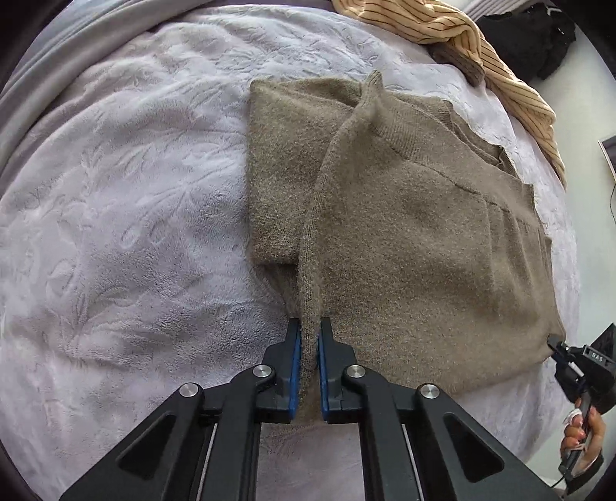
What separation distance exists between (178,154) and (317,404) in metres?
0.183

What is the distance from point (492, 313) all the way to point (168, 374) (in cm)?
25.7

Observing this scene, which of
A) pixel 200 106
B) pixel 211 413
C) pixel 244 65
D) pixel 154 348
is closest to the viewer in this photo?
pixel 211 413

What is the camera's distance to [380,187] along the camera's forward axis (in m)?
0.154

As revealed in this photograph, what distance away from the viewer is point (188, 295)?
0.120 meters

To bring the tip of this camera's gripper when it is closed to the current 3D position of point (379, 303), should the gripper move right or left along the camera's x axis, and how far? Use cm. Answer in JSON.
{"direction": "right", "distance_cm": 4.4}

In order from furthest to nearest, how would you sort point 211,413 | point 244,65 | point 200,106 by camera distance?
point 244,65, point 200,106, point 211,413

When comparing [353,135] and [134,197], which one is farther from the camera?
[353,135]

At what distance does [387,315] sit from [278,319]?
2.65 inches

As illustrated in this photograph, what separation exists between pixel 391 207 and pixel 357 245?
4.0 cm

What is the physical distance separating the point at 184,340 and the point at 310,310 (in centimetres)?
7.5

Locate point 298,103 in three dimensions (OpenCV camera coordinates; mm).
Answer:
(-8, -120, 150)

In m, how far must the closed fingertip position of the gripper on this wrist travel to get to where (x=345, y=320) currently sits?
0.022

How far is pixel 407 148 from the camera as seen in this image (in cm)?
16.3

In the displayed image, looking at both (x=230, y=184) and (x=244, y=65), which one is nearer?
(x=230, y=184)

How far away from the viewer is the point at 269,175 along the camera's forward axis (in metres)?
0.132

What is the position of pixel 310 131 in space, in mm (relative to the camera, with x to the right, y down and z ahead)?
(1, -89, 144)

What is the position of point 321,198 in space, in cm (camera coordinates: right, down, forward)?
(0.7, -3.7, 13.3)

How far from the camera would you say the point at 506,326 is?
0.172 metres

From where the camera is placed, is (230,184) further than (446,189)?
No

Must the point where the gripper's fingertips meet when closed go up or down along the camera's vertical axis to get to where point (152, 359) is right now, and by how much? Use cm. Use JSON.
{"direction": "down", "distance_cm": 2.3}

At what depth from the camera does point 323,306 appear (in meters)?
0.133

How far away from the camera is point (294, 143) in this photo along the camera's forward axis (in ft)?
0.459

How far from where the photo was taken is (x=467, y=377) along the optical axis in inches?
5.68

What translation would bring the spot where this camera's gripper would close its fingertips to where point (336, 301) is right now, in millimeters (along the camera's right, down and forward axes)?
(16, -13, 5)

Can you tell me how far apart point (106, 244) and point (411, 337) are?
0.207m

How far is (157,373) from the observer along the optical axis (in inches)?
4.31
